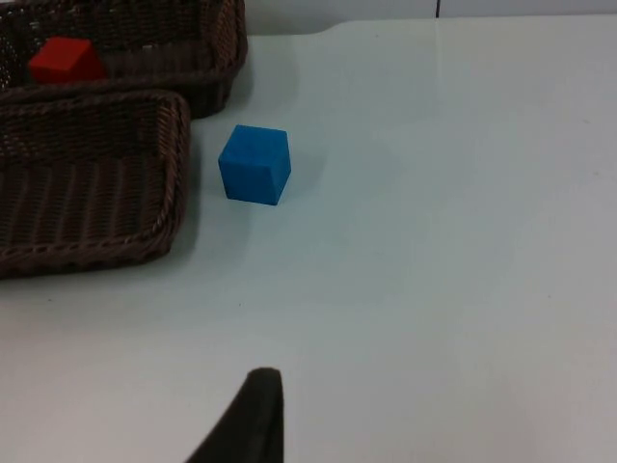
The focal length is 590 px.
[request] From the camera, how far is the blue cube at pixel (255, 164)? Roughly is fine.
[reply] The blue cube at pixel (255, 164) sits 0.50 m from the camera.
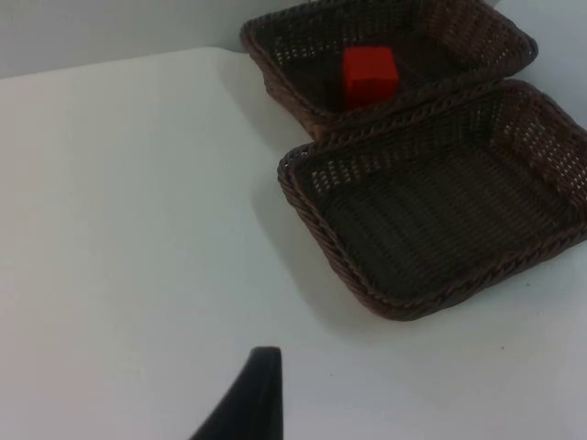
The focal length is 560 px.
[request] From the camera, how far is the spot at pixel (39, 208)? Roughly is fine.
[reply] The spot at pixel (39, 208) sits 0.53 m from the camera.
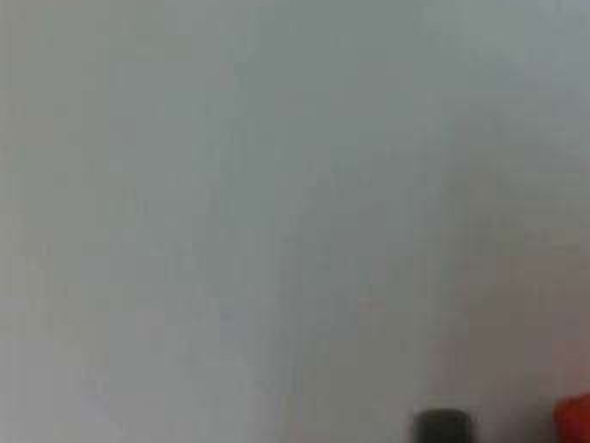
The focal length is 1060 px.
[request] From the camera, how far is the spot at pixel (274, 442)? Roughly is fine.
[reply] The spot at pixel (274, 442) sits 0.13 m from the camera.
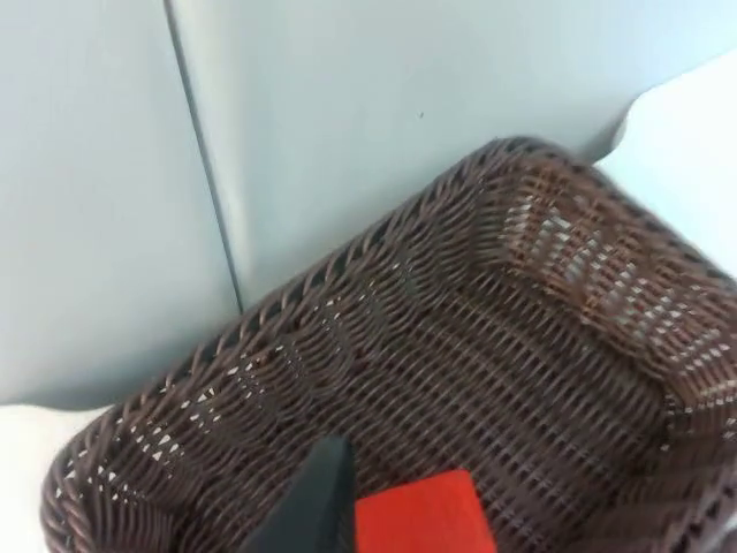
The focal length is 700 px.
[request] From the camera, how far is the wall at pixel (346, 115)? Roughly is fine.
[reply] The wall at pixel (346, 115) sits 0.32 m from the camera.
